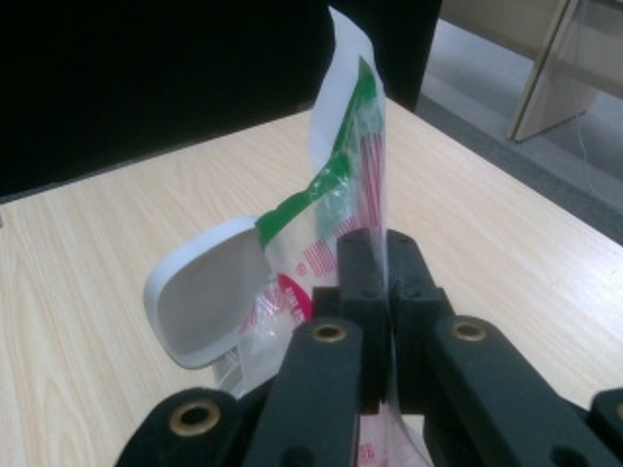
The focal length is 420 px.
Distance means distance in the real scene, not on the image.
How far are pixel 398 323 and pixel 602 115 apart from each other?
2423 mm

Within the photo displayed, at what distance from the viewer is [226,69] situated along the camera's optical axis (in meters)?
0.857

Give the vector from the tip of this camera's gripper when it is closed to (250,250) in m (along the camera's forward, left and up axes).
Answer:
(0.097, 0.044, -0.002)

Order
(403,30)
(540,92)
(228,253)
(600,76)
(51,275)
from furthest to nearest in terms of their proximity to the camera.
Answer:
1. (540,92)
2. (600,76)
3. (403,30)
4. (51,275)
5. (228,253)

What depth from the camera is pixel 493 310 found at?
0.382 metres

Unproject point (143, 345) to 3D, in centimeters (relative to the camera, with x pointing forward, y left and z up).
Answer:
(35.3, 13.7, -9.2)

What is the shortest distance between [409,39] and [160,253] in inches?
47.47

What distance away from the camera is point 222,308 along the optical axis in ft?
0.721

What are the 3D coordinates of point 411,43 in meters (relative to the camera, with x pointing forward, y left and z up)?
(1.350, -0.325, 0.614)

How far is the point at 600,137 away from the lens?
6.013 feet

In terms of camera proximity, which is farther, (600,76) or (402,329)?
(600,76)

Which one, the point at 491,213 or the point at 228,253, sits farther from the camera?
the point at 491,213

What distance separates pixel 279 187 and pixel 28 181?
1.801ft

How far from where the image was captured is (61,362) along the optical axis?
0.340 metres

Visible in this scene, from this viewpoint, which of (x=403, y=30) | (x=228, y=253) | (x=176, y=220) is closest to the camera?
(x=228, y=253)

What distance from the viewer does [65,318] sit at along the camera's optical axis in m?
0.369

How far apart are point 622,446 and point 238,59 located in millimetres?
912

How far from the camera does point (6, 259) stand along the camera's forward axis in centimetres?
41.3

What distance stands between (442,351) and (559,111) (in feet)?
6.967

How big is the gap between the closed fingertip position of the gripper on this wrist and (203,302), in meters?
0.117

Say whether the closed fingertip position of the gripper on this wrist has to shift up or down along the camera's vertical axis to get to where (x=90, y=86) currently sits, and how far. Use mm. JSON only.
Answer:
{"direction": "up", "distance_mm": 258}

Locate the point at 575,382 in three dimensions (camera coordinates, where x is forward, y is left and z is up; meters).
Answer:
(0.334, -0.216, -0.122)

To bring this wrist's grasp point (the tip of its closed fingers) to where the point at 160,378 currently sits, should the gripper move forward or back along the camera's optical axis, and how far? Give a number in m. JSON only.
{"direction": "forward", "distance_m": 0.221}

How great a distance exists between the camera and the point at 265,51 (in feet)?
2.893

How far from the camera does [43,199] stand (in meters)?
0.473

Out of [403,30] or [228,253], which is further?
[403,30]

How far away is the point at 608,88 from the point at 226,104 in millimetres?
1349
